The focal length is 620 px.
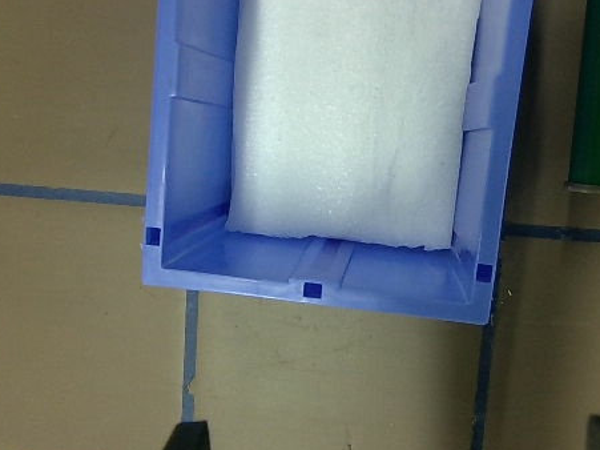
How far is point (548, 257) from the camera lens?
46.7cm

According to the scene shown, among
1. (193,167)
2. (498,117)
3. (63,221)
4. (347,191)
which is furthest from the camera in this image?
(63,221)

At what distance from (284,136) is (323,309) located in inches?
5.69

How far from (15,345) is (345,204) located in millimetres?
310

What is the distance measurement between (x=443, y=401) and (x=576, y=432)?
109 mm

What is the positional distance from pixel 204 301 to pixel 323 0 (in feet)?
0.829

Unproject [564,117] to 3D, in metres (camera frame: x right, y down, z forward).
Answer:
(0.199, -0.081, 0.450)

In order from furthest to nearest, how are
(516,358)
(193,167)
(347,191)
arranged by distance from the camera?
(516,358) > (347,191) > (193,167)

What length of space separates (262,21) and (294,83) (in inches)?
1.91

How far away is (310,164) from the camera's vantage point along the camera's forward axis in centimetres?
45.0

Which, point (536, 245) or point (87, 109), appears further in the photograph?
point (87, 109)

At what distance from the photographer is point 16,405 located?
0.549 m

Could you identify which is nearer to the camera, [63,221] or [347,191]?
[347,191]

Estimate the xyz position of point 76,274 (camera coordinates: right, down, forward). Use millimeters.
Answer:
(-183, 41, 523)

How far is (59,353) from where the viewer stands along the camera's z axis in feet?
1.759

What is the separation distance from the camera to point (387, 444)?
20.01 inches

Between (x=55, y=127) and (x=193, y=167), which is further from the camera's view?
(x=55, y=127)

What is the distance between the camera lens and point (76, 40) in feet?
1.617

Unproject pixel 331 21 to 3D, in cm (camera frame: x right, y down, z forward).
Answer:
(2.3, -14.3, 43.3)

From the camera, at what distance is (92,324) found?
52.8cm

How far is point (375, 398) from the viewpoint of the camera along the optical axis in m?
0.504

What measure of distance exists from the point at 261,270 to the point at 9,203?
10.30 inches

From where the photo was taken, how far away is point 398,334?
0.493m
